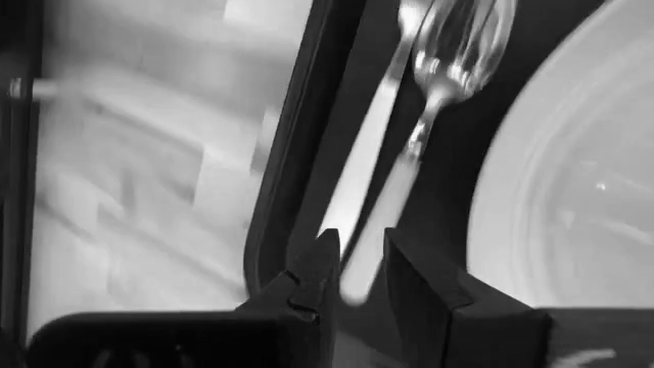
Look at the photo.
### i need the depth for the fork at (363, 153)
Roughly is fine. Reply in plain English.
Maybe 7 inches.

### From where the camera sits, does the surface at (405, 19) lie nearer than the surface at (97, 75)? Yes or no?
Yes.

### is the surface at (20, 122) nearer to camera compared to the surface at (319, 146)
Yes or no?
No.

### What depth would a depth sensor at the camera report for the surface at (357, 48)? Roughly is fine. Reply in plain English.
Estimated at 7 inches.

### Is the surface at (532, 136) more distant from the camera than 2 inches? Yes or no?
Yes.

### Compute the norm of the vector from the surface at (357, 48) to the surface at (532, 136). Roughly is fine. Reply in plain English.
Straight line: 4 inches.

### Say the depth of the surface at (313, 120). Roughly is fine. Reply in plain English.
It's about 8 inches away.

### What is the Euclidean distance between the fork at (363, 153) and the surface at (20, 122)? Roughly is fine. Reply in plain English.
My estimate is 12 inches.

